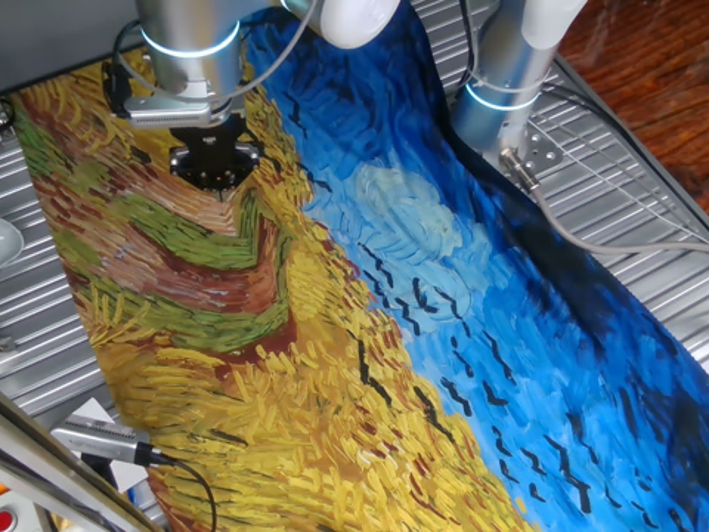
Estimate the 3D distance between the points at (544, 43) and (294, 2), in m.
0.469
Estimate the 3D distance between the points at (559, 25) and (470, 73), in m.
0.169
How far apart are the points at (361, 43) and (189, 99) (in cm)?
19.8
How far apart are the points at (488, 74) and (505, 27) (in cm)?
9.0
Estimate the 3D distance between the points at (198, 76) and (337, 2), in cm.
17.5
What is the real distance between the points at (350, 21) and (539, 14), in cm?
38.8
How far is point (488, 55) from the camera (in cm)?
101.5
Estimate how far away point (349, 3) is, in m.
0.614
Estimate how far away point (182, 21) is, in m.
0.641
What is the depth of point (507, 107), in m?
1.077
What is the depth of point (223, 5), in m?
0.649
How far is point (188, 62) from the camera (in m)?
0.692
